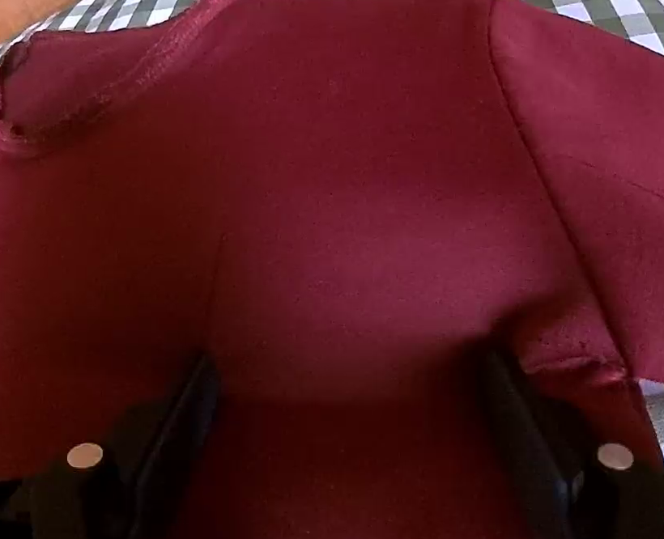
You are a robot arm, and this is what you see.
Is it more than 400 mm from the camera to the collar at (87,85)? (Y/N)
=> N
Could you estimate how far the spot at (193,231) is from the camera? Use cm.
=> 14.3 cm
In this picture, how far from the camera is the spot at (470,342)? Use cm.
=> 11.1 cm
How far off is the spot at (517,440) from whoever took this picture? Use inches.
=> 3.4 in
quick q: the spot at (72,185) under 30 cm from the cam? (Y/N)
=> Y
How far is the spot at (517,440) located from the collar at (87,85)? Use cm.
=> 22.7 cm
